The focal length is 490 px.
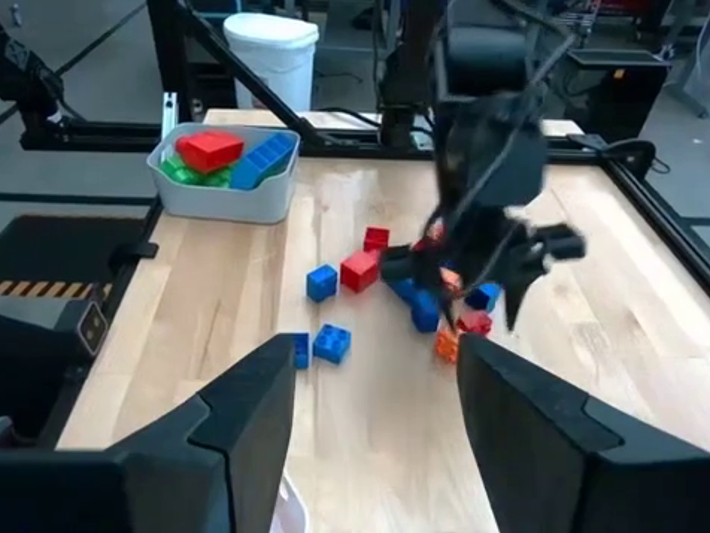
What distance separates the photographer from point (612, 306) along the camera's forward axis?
0.60 meters

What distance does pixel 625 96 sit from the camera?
8.030 feet

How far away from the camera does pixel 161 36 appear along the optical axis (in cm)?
69.0

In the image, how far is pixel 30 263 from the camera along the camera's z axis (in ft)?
5.87

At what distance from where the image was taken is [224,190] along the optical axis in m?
0.64

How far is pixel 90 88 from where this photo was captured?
3.03 metres

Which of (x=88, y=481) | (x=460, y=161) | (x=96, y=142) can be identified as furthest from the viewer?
(x=96, y=142)

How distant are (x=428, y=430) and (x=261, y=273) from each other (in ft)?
0.91

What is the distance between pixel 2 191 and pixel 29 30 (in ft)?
7.70

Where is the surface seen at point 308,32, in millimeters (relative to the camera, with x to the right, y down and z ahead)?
(-223, -1094, 2249)

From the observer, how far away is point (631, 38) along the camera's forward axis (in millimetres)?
3853

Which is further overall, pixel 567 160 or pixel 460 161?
pixel 567 160

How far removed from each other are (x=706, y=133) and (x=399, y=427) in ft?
11.37

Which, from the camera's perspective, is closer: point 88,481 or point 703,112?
point 88,481

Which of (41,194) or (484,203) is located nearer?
(484,203)

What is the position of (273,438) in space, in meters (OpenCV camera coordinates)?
(-0.014, 0.030, 0.083)

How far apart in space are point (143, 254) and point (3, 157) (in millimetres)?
2514

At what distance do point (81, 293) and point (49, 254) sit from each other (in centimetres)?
29.6

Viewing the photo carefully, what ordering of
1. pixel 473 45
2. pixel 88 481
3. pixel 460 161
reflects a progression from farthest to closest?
pixel 473 45
pixel 460 161
pixel 88 481

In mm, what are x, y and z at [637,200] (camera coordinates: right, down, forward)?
(439, -102, 772)

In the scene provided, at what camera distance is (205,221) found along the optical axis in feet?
2.22

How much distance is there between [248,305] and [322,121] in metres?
0.49

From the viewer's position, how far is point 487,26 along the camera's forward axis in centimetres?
40.0
